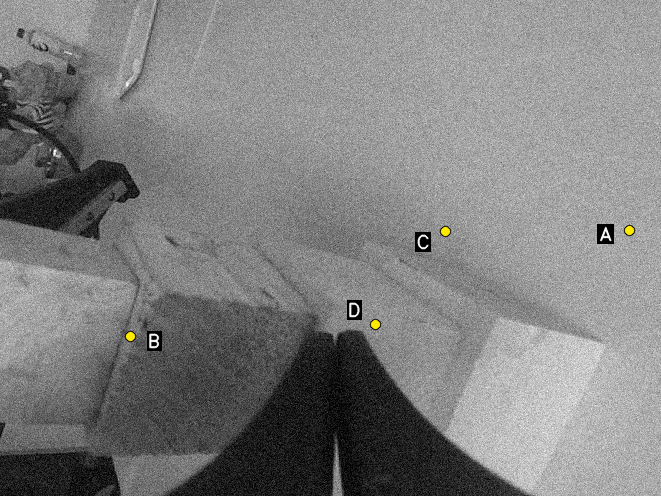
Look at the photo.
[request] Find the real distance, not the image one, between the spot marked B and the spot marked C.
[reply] Approximately 212 mm
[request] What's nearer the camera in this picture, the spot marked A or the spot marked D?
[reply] The spot marked D
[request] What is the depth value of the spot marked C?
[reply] Approximately 303 mm
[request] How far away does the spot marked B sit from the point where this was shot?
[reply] Approximately 129 mm
